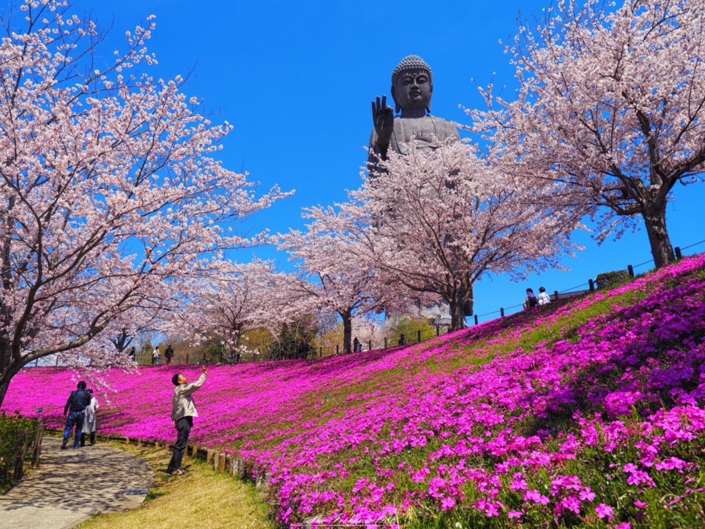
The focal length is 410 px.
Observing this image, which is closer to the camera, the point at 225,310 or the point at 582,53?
the point at 582,53

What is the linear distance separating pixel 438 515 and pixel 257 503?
4.06 metres

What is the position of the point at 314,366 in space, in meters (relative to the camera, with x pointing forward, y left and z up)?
(26.06, 2.43, -6.49)

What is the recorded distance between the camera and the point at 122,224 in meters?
10.0

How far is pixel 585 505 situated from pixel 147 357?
65.9 metres

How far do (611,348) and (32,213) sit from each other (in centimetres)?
1468

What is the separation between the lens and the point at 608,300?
38.8 feet

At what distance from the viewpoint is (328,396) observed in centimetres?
1479

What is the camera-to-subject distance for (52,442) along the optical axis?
15.7m

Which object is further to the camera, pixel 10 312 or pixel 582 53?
pixel 582 53

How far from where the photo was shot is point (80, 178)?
10.4 meters

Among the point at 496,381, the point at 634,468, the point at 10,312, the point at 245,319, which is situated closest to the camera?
the point at 634,468

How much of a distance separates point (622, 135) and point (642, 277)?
20.2 feet

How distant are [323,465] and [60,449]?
12.5m

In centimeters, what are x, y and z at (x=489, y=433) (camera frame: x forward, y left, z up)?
(619, -206, -255)

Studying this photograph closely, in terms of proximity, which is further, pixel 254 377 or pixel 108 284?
pixel 254 377

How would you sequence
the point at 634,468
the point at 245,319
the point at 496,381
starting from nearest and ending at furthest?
the point at 634,468, the point at 496,381, the point at 245,319

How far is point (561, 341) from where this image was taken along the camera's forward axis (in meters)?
9.76

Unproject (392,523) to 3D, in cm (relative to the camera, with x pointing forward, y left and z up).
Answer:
(402, -39, -254)

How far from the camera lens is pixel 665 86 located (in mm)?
13695

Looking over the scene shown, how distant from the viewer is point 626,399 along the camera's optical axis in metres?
5.13

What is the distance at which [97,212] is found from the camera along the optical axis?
33.7 ft

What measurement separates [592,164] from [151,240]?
1472 cm
